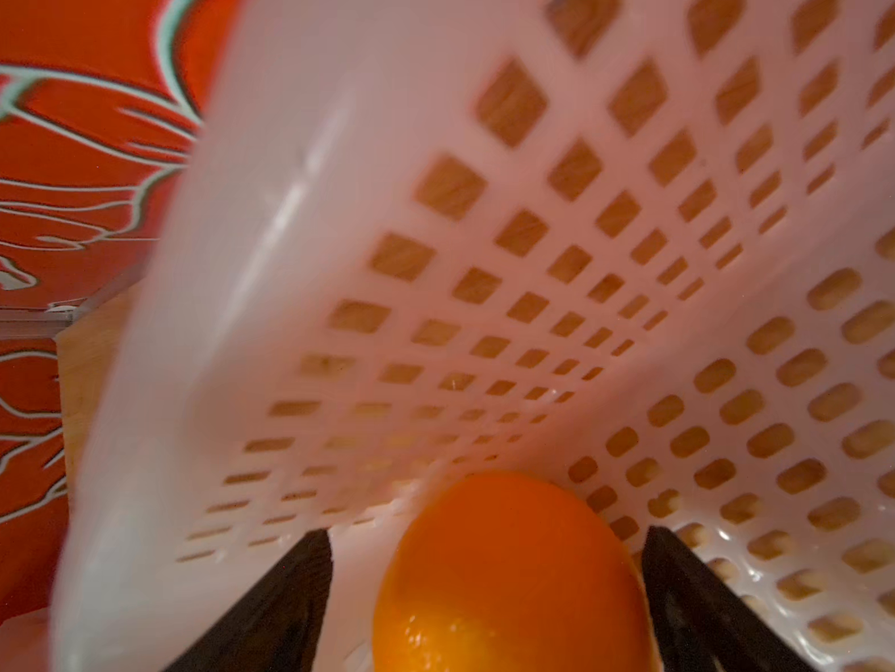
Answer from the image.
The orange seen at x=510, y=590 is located 0.5 in from the end effector's fingertips.
